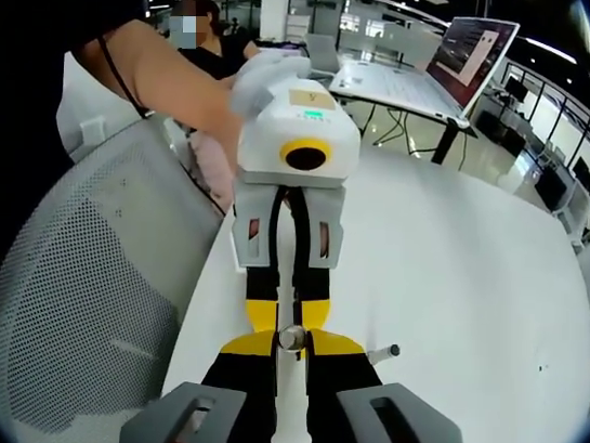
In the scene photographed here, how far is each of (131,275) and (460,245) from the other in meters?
0.465

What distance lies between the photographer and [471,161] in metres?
2.075

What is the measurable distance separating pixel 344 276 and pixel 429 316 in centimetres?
12.5

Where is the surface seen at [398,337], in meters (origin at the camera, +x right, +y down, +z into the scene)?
(0.120, 0.129, 0.217)

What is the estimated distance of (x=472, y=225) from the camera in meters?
0.349

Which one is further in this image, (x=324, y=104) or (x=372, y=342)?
(x=372, y=342)

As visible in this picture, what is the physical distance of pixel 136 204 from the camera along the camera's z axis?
19.2cm

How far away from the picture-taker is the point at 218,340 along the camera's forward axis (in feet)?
0.665

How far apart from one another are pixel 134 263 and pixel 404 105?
44.2 centimetres

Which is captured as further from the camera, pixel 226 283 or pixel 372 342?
pixel 226 283

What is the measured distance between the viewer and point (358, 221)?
1.074ft

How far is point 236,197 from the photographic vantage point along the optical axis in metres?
0.155

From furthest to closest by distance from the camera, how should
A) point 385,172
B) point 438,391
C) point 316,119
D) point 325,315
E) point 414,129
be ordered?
point 414,129 → point 385,172 → point 438,391 → point 325,315 → point 316,119

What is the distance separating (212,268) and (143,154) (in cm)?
15.4

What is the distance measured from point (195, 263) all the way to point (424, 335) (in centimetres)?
29.7

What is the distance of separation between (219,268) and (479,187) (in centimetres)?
60.5

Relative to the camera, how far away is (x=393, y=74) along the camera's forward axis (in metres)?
0.450

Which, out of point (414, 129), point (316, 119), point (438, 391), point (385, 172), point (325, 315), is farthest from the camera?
point (414, 129)

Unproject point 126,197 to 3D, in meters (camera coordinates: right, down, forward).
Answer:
(-0.164, -0.026, 0.179)

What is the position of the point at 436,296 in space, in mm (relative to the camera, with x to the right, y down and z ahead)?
(191, 97, 253)

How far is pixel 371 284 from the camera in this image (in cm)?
26.1

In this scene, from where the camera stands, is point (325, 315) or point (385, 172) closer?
point (325, 315)

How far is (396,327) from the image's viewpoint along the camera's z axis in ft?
0.738
